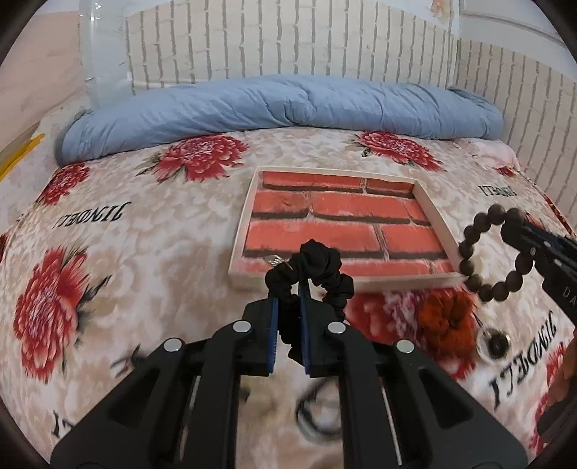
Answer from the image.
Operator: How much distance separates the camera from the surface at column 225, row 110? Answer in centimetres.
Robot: The depth is 57.6 centimetres.
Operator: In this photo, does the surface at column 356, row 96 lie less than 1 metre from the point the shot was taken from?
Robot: yes
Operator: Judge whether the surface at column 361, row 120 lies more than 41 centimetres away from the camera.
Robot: yes
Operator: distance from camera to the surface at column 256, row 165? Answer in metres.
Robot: 0.476 metres.
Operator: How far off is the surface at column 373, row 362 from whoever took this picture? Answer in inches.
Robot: The depth is 2.2 inches.
